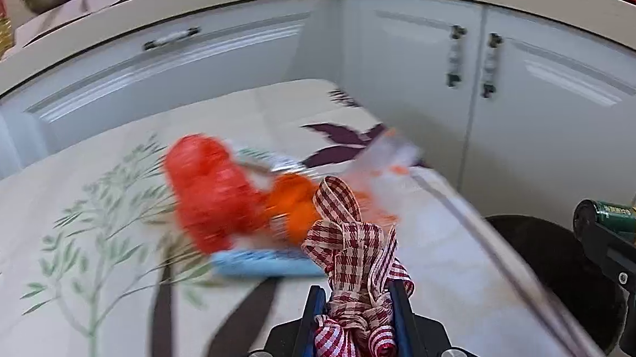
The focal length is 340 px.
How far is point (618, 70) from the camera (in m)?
0.338
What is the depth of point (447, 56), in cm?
57.7
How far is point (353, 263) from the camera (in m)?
0.117
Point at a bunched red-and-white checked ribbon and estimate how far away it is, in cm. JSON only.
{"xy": [354, 277], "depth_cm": 11.4}
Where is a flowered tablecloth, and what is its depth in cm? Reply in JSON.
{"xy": [76, 283], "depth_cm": 17.7}
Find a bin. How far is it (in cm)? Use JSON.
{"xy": [560, 250], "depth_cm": 46.2}
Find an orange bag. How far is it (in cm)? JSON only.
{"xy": [294, 206], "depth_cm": 18.6}
